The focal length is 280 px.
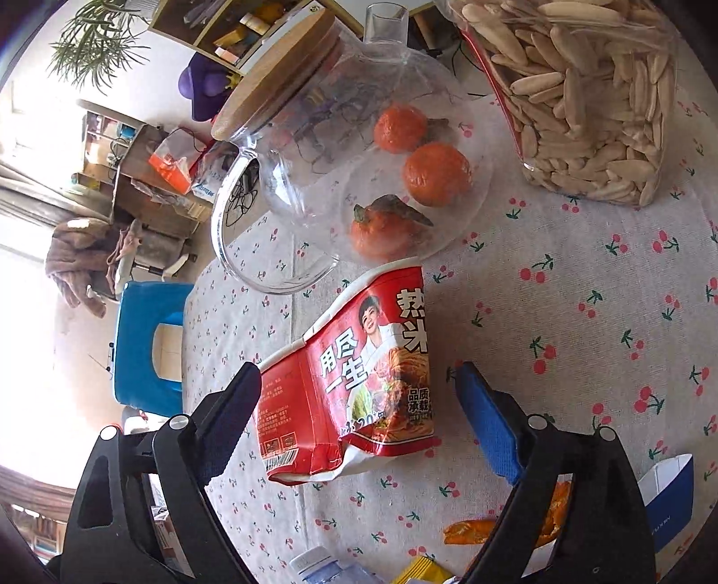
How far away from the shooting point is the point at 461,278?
0.456 ft

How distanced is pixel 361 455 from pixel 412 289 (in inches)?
2.67

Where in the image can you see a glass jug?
(313,148)

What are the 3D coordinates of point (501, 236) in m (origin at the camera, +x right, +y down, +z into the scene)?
(0.073, -0.030, 0.128)

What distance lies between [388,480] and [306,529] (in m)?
0.098

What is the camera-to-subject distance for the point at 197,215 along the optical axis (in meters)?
1.543

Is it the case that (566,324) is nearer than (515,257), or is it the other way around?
(566,324)

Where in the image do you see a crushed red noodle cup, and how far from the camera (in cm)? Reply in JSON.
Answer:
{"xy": [354, 382], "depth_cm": 10.7}

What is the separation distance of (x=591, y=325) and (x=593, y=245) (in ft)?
0.124

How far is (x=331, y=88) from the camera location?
0.091 metres

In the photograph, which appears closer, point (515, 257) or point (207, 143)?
point (515, 257)

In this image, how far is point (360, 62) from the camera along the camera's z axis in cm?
8.7

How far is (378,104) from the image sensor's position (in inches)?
3.88

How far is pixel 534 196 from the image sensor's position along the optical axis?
0.118 m

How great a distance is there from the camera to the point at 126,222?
1.415 m

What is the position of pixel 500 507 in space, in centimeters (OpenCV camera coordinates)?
(7.0, 10.6, 9.3)

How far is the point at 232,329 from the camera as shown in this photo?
278 mm

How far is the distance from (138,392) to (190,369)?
0.705 feet

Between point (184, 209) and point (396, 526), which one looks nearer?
point (396, 526)
